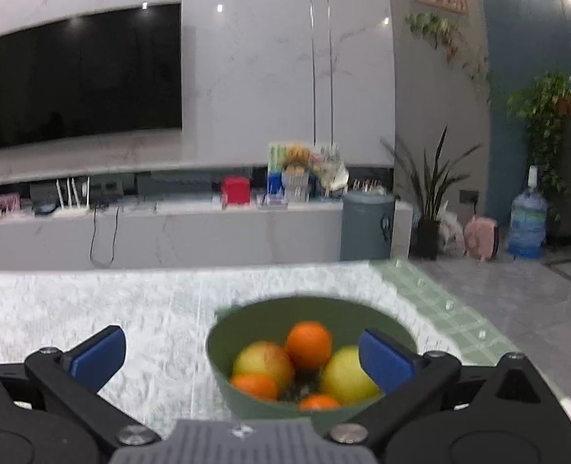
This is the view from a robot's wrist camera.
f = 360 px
Input: Estimate the camera's range to point [54, 155]. Answer in meters. Return JSON.
Output: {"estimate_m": 1.71}
Input: Estimate the camera's range to point [168, 318]. Answer in meters. Return JSON.
Output: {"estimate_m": 0.51}
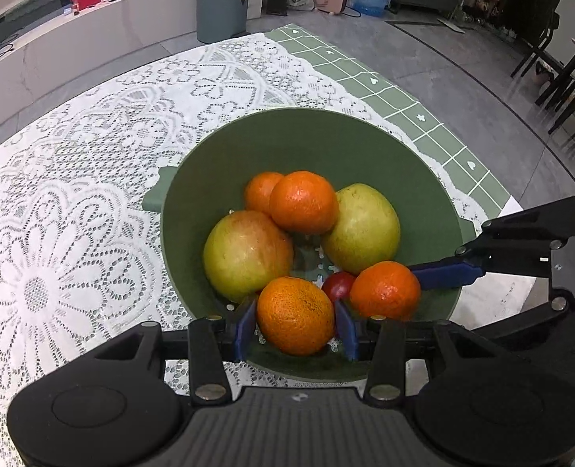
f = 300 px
Input: Estimate the camera's range to point [477, 118]. Answer in meters. Return JSON.
Output: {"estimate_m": 1.20}
Input: Estimate the camera's range to point [513, 78]. Answer in meters. Return JSON.
Output: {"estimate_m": 1.81}
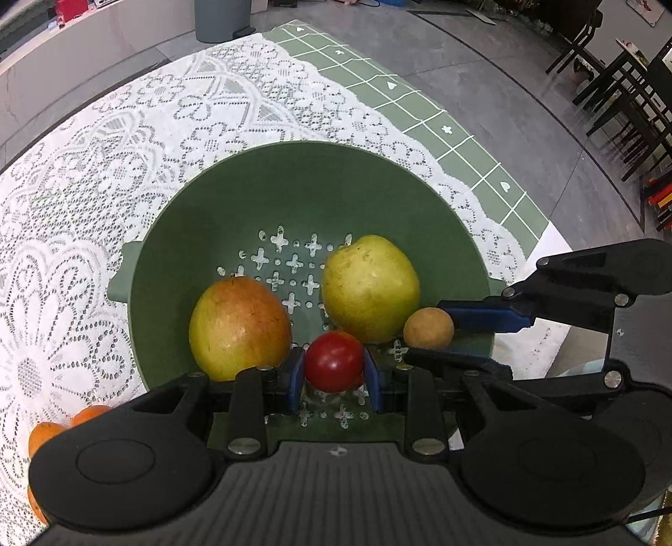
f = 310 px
Input: Estimate the camera's range to point [203, 410]. Answer in meters. Return JSON.
Output: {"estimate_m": 0.08}
Input: Estimate the camera's range to point [130, 505]. Answer in meters. Return JSON.
Output: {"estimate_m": 0.04}
